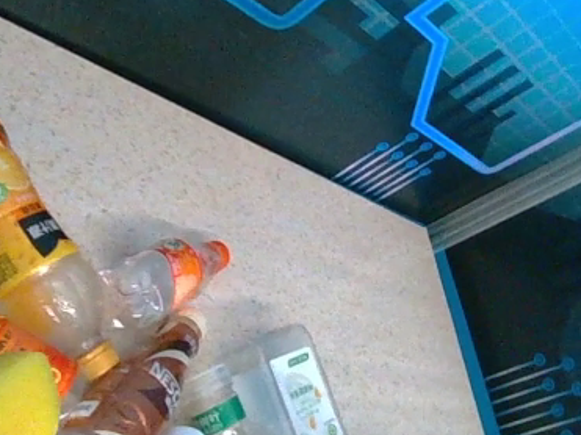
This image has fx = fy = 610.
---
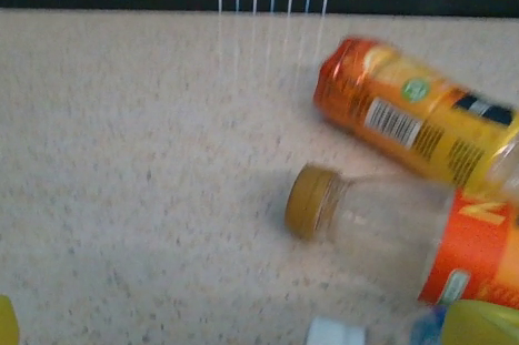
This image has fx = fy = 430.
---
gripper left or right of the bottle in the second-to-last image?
right
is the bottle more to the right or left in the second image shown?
right
